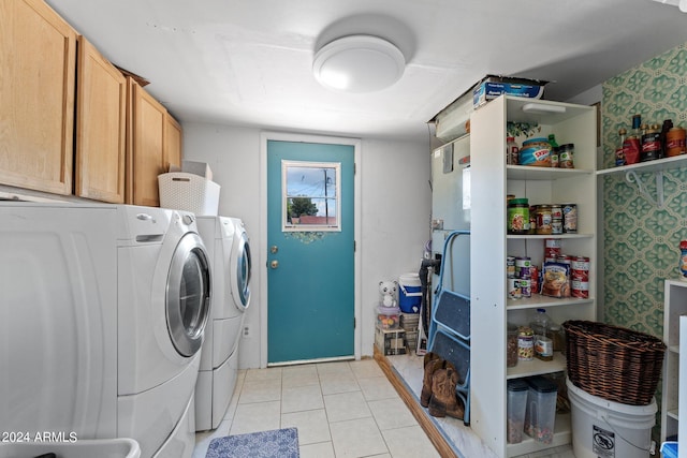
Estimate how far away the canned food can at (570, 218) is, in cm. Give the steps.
Opposite edges: (569, 203), (571, 233)
True size ~ 17.2 cm
Size in pixels = sqrt((571 - 569)**2 + (233 - 203)**2) = 30 px
Focal length ~ 280 px
Depth = focal length * true size / size in pixels = 280 * 17.2 / 30 = 160.5 cm
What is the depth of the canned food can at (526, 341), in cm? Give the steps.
Opposite edges: (525, 326), (526, 360)
True size ~ 19.5 cm
Size in pixels = sqrt((526 - 525)**2 + (360 - 326)**2) = 34 px
Depth = focal length * true size / size in pixels = 280 * 19.5 / 34 = 160.6 cm
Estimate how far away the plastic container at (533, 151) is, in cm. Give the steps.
Opposite edges: (519, 151), (551, 151)
True size ~ 18.0 cm
Size in pixels = 551 - 519 = 32 px
Depth = focal length * true size / size in pixels = 280 * 18.0 / 32 = 157.5 cm
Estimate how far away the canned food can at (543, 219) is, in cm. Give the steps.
Opposite edges: (543, 204), (543, 234)
True size ~ 17.3 cm
Size in pixels = 234 - 204 = 30 px
Depth = focal length * true size / size in pixels = 280 * 17.3 / 30 = 161.5 cm
